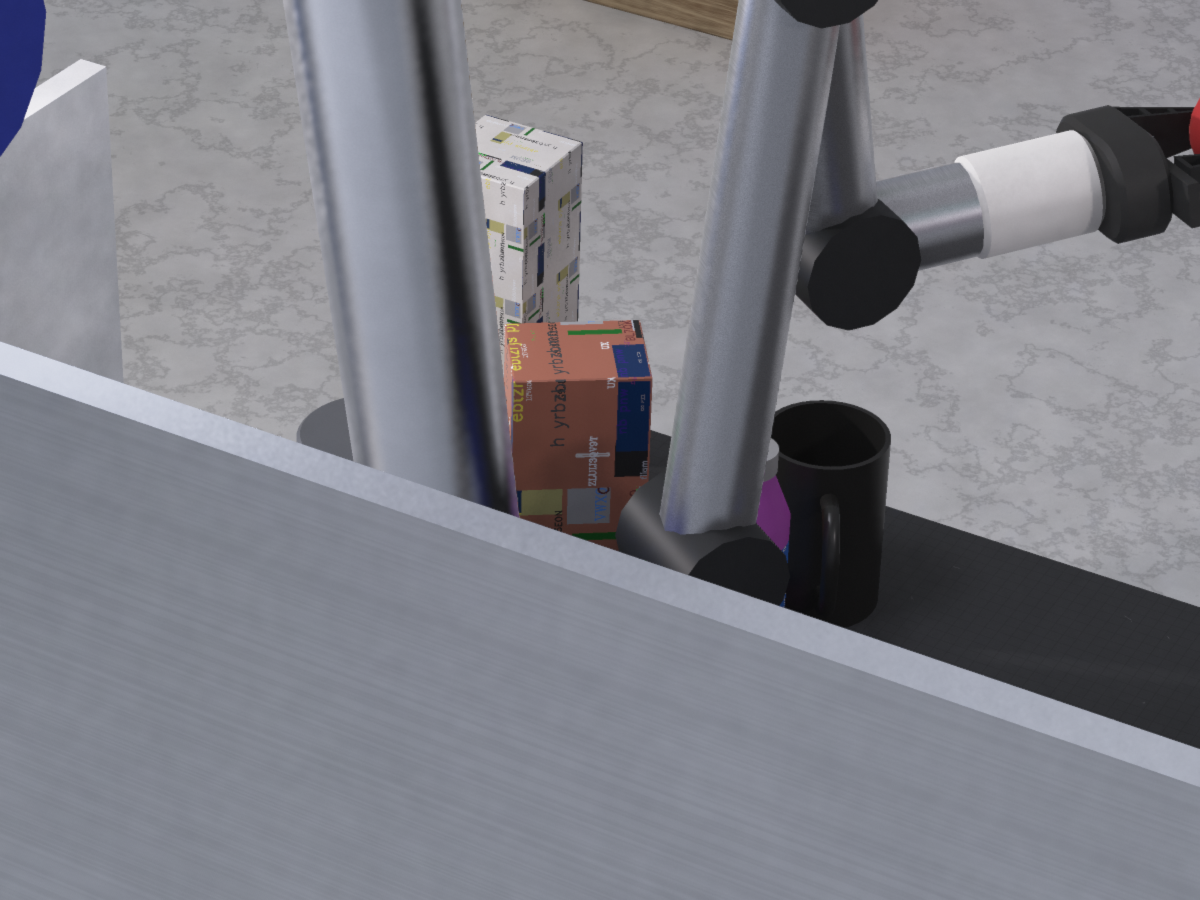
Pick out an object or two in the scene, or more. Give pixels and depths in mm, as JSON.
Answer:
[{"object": "mug", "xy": [833, 506], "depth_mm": 1952}]

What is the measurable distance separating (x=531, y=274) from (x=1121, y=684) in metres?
0.417

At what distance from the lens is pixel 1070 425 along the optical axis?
3.434 m

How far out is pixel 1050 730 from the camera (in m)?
1.245

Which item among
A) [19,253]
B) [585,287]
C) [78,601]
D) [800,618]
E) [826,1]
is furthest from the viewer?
[585,287]

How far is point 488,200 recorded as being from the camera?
81.22 inches

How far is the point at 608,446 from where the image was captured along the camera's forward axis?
79.63 inches

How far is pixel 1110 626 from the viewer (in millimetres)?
2026

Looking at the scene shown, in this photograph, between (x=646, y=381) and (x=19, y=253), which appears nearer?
(x=646, y=381)

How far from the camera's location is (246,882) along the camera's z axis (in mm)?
1496

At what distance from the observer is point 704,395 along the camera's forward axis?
1684 millimetres

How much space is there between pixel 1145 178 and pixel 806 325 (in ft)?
6.111

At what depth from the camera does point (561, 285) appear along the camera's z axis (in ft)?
6.981

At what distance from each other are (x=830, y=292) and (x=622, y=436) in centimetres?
34.0

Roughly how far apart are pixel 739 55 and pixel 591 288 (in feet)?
6.648

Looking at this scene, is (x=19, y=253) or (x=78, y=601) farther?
(x=19, y=253)

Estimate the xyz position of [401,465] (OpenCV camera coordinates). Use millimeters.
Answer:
(-91, 7, 1631)

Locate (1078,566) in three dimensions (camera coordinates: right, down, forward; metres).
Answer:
(0.434, 0.106, 3.233)
